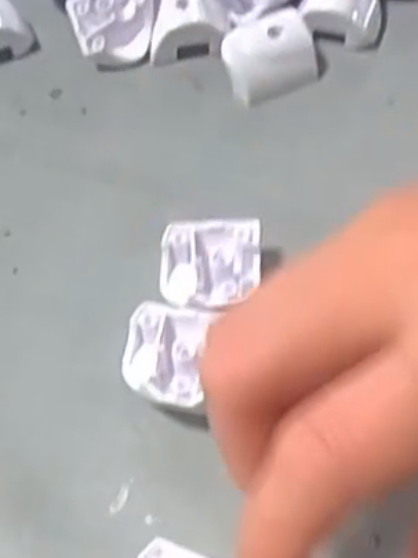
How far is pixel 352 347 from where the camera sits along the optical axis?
162mm

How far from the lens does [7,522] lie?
0.236 metres

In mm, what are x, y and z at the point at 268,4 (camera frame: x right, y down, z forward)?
(21, -100, 331)

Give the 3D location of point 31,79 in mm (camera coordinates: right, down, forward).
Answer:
(-67, -75, 328)

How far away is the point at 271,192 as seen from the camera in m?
0.301

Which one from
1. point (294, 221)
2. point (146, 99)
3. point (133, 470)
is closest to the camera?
point (133, 470)

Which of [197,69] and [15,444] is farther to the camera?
[197,69]

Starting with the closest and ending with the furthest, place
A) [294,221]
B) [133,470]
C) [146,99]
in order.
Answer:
[133,470] < [294,221] < [146,99]

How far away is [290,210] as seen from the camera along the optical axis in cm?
29.6

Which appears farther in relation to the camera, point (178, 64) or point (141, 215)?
point (178, 64)

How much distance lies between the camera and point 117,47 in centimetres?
32.9

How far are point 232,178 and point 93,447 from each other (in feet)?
0.358

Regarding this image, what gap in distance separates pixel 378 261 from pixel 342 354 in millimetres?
19

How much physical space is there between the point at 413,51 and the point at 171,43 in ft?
0.290

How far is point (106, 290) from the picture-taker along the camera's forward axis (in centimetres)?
27.9

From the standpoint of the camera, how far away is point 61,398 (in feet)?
0.844

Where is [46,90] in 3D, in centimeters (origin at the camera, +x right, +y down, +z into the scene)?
(-6.1, -7.0, 32.5)

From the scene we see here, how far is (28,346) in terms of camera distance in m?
0.268

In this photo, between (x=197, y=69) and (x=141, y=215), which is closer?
(x=141, y=215)

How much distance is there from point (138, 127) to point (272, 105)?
0.048 m

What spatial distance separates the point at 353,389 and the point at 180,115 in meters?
0.187

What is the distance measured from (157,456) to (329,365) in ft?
0.319

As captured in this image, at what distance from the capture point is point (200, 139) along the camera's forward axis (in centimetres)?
31.5
